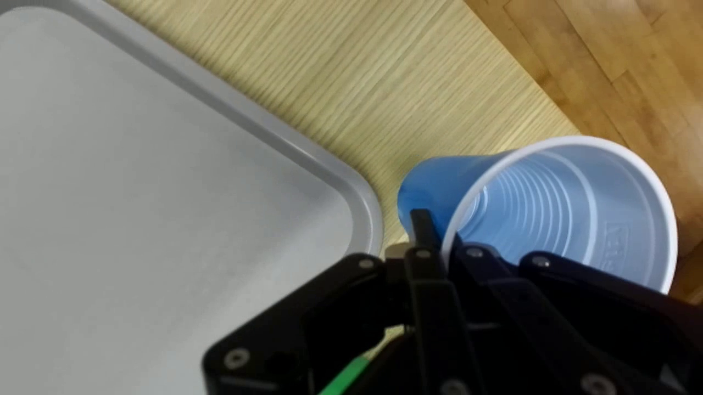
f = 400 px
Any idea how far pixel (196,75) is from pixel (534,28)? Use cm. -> Approximately 102 centimeters
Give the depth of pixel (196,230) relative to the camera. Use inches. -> Approximately 11 inches
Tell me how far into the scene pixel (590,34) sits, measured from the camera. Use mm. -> Approximately 1052 millimeters
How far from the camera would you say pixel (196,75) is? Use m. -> Approximately 0.25 meters
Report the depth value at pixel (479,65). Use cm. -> Approximately 29 centimeters
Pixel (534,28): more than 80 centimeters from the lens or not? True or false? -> True
